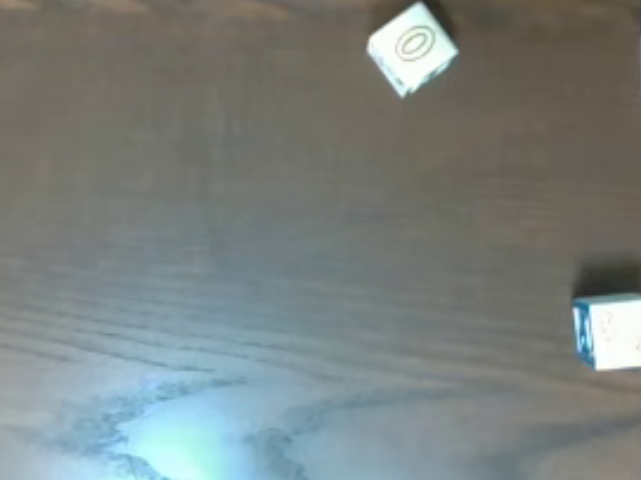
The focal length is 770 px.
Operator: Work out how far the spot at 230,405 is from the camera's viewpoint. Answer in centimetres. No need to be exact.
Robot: about 39 centimetres
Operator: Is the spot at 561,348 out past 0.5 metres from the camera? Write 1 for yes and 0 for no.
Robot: 0
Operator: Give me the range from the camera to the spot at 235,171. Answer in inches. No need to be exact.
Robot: about 15 inches
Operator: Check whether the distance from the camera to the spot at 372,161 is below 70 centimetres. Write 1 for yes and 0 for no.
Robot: 1
